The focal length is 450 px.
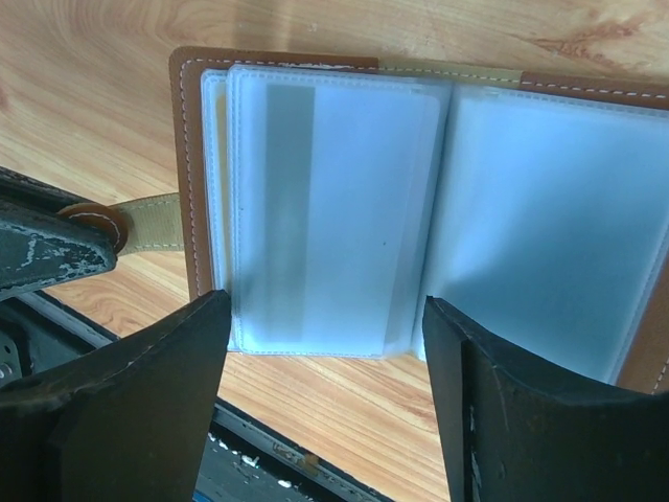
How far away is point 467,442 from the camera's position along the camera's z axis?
9.6 cm

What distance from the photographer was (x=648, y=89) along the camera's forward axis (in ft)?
0.36

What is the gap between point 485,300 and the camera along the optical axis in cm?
13.4

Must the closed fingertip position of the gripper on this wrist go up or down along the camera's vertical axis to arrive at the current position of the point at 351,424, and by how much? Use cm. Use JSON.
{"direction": "down", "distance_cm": 6.2}

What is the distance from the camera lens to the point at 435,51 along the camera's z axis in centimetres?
13.0

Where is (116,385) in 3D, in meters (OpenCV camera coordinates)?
(-0.037, 0.023, 0.077)

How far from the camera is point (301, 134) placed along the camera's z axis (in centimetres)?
12.3

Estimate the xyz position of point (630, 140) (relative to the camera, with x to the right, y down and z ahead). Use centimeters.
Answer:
(7.0, -2.6, 10.4)

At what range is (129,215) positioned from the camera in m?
0.14

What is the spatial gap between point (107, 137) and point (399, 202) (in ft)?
0.48

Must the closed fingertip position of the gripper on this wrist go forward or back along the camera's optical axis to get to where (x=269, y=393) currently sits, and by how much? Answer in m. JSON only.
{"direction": "forward", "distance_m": 0.072}

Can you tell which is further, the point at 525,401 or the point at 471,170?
the point at 471,170

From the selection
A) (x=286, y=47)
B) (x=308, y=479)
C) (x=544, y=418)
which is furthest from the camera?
(x=308, y=479)

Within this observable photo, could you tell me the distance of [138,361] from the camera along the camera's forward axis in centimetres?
8.8

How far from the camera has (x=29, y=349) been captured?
12.33 inches

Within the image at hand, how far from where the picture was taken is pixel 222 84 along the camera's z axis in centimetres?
11.8

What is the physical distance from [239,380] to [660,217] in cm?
19.0

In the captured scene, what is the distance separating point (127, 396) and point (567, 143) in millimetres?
112

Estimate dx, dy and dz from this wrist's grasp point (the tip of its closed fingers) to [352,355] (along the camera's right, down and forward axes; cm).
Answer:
(1.0, 1.9, 0.7)

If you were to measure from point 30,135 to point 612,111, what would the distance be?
0.825ft

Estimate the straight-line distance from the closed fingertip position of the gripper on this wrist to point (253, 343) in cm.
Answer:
2.8

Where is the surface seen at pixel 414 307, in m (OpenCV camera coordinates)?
(0.027, 0.019, 0.149)

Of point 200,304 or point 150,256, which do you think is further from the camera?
point 150,256

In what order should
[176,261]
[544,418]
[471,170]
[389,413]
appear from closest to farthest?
[544,418]
[471,170]
[389,413]
[176,261]

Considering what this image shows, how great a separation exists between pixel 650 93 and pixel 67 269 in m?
0.16

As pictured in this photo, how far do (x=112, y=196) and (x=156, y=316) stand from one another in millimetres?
66

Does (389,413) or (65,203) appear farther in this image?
(389,413)
